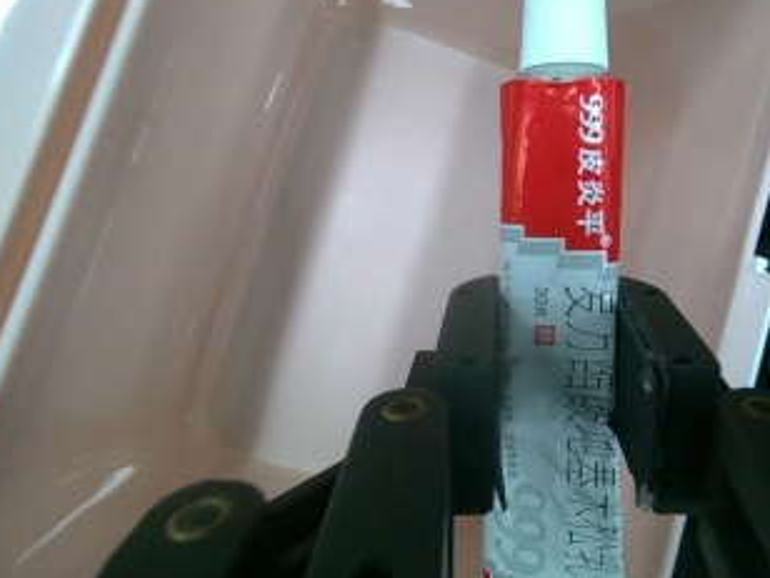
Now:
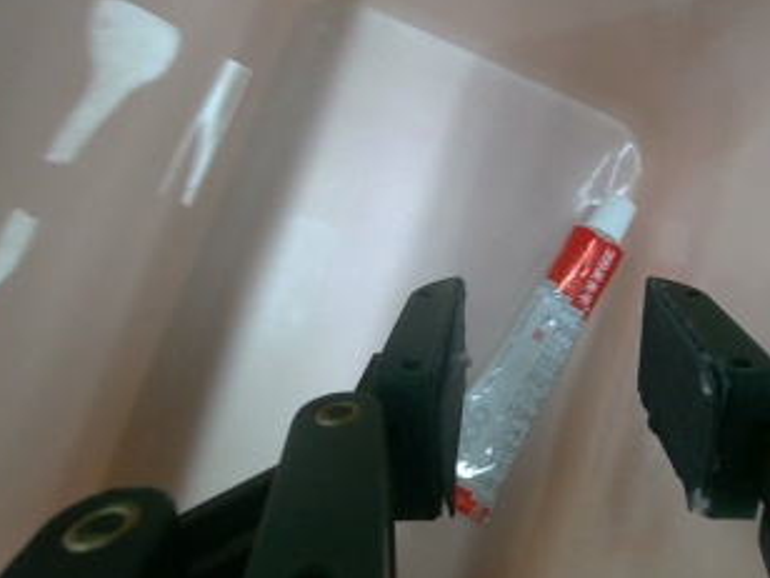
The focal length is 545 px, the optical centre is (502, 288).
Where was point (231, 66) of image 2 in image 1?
[285, 79]
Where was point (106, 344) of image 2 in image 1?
[208, 294]
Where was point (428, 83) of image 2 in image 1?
[439, 84]
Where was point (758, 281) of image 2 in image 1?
[685, 221]
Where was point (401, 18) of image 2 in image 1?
[414, 33]
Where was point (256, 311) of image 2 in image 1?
[313, 269]
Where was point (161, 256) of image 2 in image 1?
[242, 228]
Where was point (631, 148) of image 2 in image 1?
hidden
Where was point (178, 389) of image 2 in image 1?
[259, 330]
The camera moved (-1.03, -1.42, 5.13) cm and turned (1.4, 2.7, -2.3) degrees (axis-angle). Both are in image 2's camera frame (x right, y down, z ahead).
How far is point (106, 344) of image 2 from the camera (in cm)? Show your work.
In image 1: (208, 294)
Lens distortion: small
Corrected for the turn = (208, 294) rotated by (-1.4, -2.7, 2.3) degrees = (174, 295)
Parallax in x = 174 - 106 = 68 px
Pixels from centre = 174 - 502 = -328 px
Depth = (focal length * move right - pixels from centre * move ahead) / parallax = (545 * (-1.03) - (-328) * 5.13) / 68 = (-561.35 - (-1682.64)) / 68 = 1121.29 / 68 = 16.5 cm
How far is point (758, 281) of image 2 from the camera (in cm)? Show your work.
In image 1: (685, 221)
Lens distortion: small
Corrected for the turn = (685, 221) rotated by (-1.4, -2.7, 2.3) degrees = (659, 242)
Parallax in x = 659 - 758 = -99 px
Pixels from centre = 659 - 502 = 157 px
Depth = (focal length * move right - pixels from centre * move ahead) / parallax = (545 * (-1.03) - 157 * 5.13) / (-99) = (-561.35 - 805.41) / (-99) = -1366.76 / (-99) = 13.8 cm
